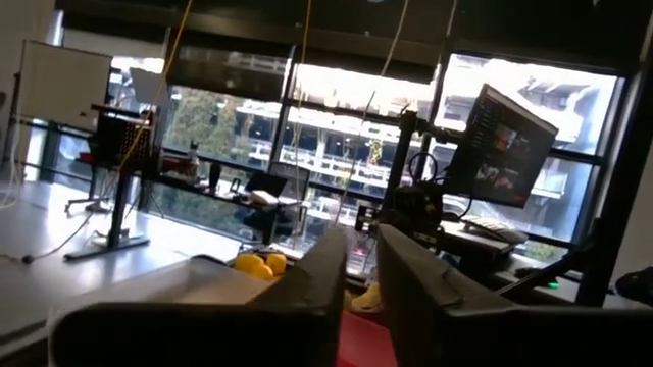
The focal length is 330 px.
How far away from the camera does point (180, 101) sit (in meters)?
3.650

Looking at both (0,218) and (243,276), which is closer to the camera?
(243,276)

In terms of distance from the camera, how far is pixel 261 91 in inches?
137.81

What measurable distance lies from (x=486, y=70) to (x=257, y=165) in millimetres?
2421

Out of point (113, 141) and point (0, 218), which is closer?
point (113, 141)

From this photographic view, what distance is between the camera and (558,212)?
10.106 ft

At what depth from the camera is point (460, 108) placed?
307.9cm

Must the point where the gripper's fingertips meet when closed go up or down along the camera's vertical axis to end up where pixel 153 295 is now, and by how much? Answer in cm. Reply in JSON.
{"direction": "down", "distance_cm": 14.5}

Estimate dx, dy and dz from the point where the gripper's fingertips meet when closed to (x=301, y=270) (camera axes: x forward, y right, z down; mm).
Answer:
(-36, -16, 0)

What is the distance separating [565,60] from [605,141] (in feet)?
2.640

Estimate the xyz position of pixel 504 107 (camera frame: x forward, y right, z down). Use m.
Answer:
(1.096, 0.584, -0.263)

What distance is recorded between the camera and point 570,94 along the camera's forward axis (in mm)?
2944

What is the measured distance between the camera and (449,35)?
3044 mm

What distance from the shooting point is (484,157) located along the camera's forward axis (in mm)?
1102

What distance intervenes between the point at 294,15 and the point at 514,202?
2.893m

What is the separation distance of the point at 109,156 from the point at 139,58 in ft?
6.507

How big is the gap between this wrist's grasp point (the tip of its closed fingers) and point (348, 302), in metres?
0.583

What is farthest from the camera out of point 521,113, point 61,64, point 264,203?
point 61,64

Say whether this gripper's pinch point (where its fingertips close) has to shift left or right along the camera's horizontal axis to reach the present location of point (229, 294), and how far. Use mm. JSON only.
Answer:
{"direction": "left", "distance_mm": 182}

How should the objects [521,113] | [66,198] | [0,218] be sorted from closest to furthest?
1. [521,113]
2. [0,218]
3. [66,198]

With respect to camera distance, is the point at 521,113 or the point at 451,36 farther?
the point at 451,36

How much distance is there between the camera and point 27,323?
5.423 ft

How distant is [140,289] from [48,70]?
11.960 feet

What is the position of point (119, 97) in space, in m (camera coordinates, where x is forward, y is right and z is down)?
(3.434, -2.198, -0.933)

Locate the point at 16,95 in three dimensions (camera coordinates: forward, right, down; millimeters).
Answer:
(3117, -2975, -867)

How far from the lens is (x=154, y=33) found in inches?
139.60

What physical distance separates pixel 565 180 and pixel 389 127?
1718mm
